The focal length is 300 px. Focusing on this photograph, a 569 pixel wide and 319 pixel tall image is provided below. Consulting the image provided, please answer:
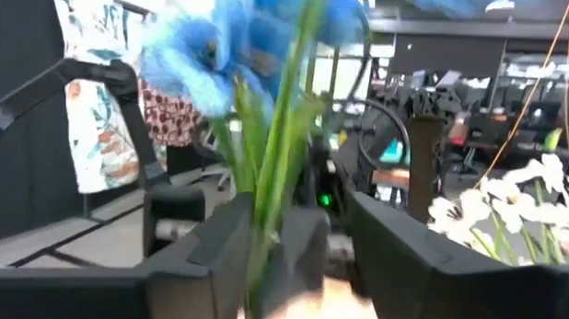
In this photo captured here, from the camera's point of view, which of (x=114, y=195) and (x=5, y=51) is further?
(x=114, y=195)

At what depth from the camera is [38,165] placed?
2131 mm

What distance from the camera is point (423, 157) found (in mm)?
493

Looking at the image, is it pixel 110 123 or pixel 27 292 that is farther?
pixel 110 123

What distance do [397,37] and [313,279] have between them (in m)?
4.50

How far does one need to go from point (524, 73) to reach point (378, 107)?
464.6cm

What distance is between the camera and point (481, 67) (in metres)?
3.91

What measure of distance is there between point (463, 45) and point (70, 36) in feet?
14.30

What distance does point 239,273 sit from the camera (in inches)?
3.17

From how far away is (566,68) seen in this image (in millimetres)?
3716

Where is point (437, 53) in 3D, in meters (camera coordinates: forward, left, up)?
(3.981, -2.045, 1.414)

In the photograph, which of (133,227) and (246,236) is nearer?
(246,236)

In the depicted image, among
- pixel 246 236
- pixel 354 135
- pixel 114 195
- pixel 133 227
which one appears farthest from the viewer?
pixel 114 195

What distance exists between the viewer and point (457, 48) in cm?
392.0

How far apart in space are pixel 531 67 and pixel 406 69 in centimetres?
149.7

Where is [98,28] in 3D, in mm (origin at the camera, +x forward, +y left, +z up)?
(2443, 1558, 1097)

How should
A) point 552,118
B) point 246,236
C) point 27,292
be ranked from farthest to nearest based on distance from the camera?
point 552,118 → point 246,236 → point 27,292

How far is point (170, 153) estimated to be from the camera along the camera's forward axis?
3460 mm

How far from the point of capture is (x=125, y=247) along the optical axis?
2.14 meters

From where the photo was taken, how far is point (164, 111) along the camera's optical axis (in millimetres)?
3277

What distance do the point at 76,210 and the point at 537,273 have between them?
303.7 centimetres

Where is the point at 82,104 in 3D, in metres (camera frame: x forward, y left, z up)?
(2.347, 1.626, 0.444)

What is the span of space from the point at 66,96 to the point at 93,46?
49.5 cm
